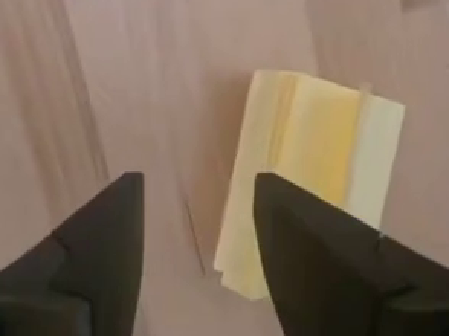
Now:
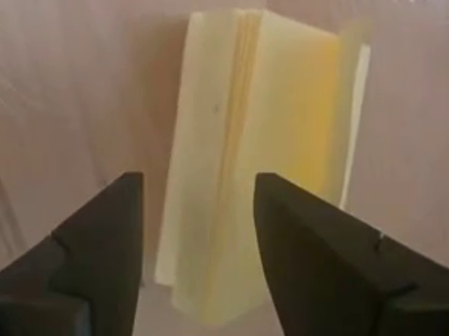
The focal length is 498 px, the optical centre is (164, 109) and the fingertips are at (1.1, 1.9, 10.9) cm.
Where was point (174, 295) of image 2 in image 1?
[224, 278]
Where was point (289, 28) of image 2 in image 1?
[321, 86]
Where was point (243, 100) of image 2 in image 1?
[281, 137]
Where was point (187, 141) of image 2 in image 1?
[246, 165]
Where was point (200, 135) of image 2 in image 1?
[256, 161]
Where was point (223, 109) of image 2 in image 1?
[268, 143]
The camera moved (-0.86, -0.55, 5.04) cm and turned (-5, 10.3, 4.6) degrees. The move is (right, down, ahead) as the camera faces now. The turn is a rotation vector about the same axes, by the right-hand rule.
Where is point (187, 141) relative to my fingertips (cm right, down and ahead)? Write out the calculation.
Same point in image 1: (246, 165)
Lens distortion: small
Corrected for the turn = (246, 165) rotated by (5, -10.3, -4.6) degrees = (158, 118)
Shift in x = 158 − 187 = -29 px
Pixels from centre = 158 − 164 = -6 px
Depth = (focal length × move right − pixels from centre × move ahead) / shift = (498 × (-0.86) − (-6) × 5.04) / (-29) = (-428.28 − (-30.24)) / (-29) = -398.04 / (-29) = 13.7 cm
Right of the camera = (x − centre x) × depth / focal length = (187 − 164) × 13.7 / 498 = 0.6 cm
Down from the camera = (y − centre y) × depth / focal length = (141 − 109) × 13.7 / 498 = 0.9 cm
Offset = (right, down, depth) − fingertips = (0.6, 0.9, 13.7) − (1.1, 1.9, 10.9) = (-0.5, -1.0, 2.8) cm
If I closed now, would that point be between the fingertips? no
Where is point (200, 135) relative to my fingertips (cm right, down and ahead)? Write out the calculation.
Same point in image 1: (256, 161)
Lens distortion: small
Corrected for the turn = (256, 161) rotated by (5, -10.3, -4.6) degrees = (167, 113)
Shift in x = 167 − 200 = -33 px
Pixels from centre = 167 − 164 = 3 px
Depth = (focal length × move right − pixels from centre × move ahead) / shift = (498 × (-0.86) − 3 × 5.04) / (-33) = (-428.28 − 15.12) / (-33) = -443.4 / (-33) = 13.4 cm
Right of the camera = (x − centre x) × depth / focal length = (200 − 164) × 13.4 / 498 = 1.0 cm
Down from the camera = (y − centre y) × depth / focal length = (135 − 109) × 13.4 / 498 = 0.7 cm
Offset = (right, down, depth) − fingertips = (1.0, 0.7, 13.4) − (1.1, 1.9, 10.9) = (-0.1, -1.2, 2.5) cm
If I closed now, would that point be between the fingertips? no
